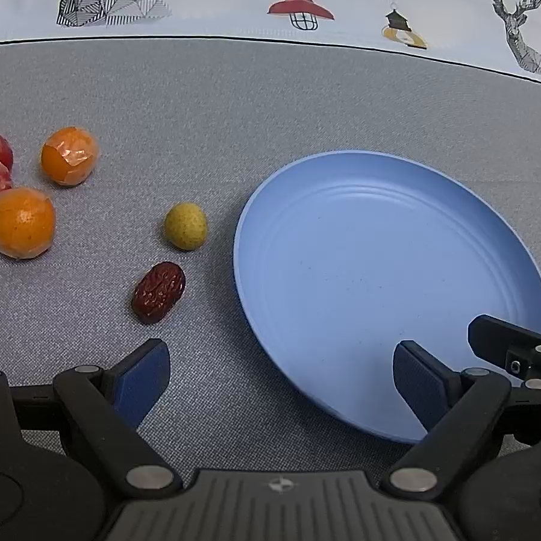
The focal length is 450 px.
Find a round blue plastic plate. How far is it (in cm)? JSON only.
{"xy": [359, 253], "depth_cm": 27.6}
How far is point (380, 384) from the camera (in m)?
0.22
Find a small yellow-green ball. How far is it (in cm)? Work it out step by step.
Location: (185, 223)
Edges: (185, 202), (185, 250)
Apparent size = 250 - 202 = 48 px
Actual size ≈ 2.6 cm
Depth = focal length · actual size / apparent size = 450 · 2.6 / 48 = 24.4 cm
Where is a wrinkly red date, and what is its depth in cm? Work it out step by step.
Location: (158, 291)
Edges: (137, 316), (179, 266)
Apparent size = √((179 - 137)² + (316 - 266)²) = 65 px
Actual size ≈ 3.3 cm
Depth = focal length · actual size / apparent size = 450 · 3.3 / 65 = 22.8 cm
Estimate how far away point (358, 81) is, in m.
0.42
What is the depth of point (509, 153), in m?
0.41
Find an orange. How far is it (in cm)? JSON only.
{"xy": [21, 218], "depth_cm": 20.3}
